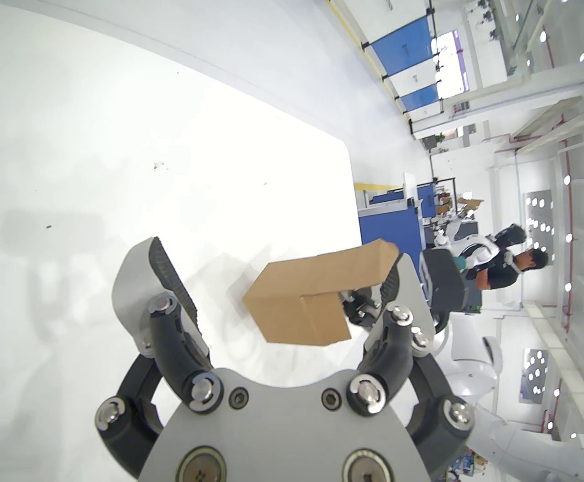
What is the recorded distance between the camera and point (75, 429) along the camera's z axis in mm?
161

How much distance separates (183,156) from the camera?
0.854 ft

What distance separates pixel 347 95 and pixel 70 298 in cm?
348.6

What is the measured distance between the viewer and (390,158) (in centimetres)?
423.9

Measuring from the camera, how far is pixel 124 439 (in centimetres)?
5.8

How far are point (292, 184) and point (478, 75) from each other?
669.4 cm

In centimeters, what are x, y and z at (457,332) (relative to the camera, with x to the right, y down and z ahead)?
(24.4, 11.9, 29.3)

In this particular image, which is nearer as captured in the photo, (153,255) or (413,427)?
(413,427)

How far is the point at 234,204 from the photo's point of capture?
319 millimetres

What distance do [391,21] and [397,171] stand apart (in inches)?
98.07

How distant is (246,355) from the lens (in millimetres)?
313

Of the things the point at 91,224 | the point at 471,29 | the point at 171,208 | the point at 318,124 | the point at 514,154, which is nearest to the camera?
the point at 91,224

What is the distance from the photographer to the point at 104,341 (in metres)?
0.187

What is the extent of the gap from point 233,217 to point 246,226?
0.085 ft

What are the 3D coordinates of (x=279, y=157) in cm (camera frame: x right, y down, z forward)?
(-0.8, -16.9, 41.3)

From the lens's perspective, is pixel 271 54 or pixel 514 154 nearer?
pixel 271 54

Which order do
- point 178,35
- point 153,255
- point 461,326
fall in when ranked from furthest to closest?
point 178,35 → point 461,326 → point 153,255

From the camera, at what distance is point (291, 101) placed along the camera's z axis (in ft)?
5.770

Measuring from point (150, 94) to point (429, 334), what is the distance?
32.5 centimetres

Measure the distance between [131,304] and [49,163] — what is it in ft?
0.608

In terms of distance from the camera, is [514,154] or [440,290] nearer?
[440,290]

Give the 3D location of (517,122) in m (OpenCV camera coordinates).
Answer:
(5.634, -3.007, 4.732)

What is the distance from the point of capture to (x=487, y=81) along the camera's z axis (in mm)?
4216
